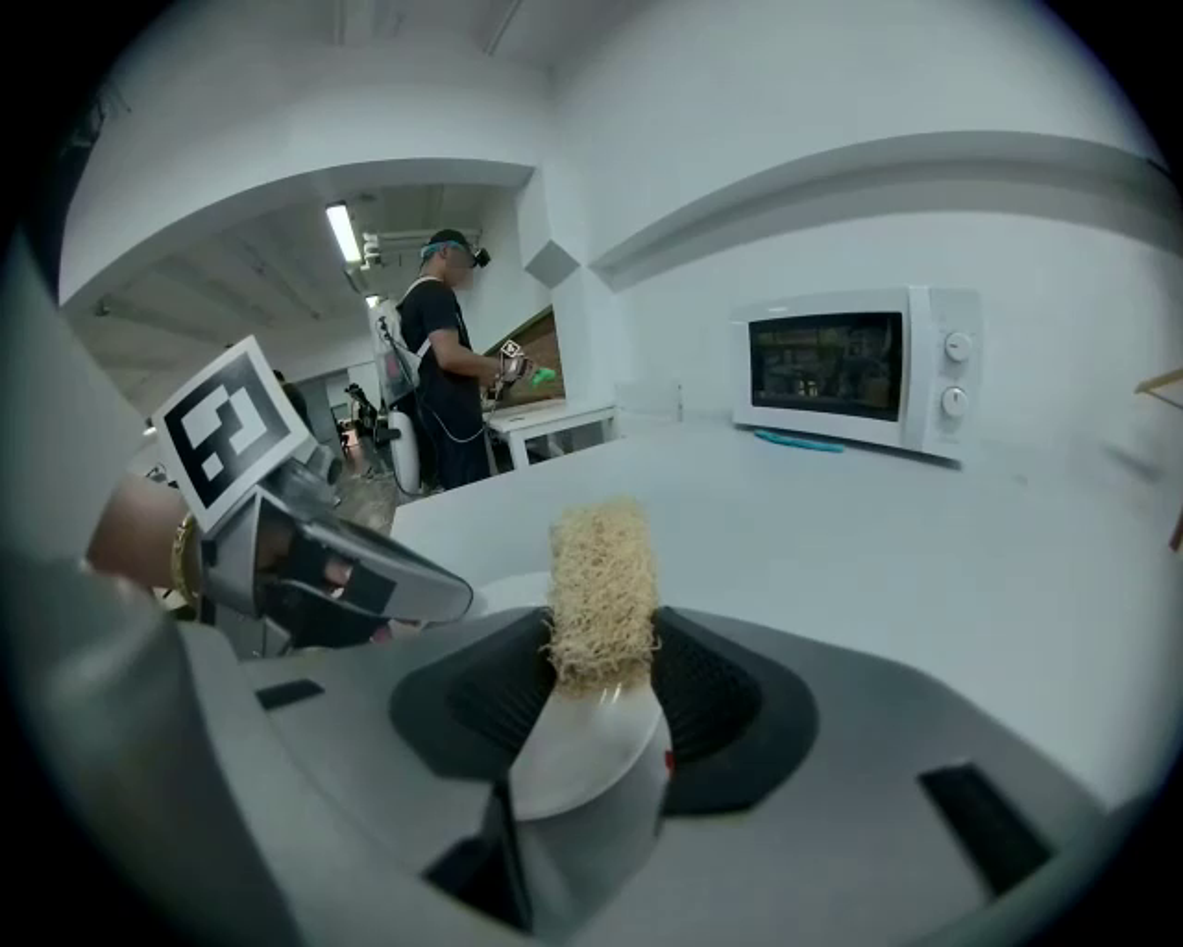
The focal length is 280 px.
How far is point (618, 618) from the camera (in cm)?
9.2
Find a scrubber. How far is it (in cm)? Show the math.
Position in the image: (601, 587)
Endpoints: (549, 594), (657, 594)
Apparent size = 657 - 549 = 108 px
True size ≈ 4.1 cm
Depth = focal length × true size / apparent size = 280 × 4.1 / 108 = 10.6 cm
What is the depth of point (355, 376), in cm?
431.4
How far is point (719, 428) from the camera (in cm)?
60.0
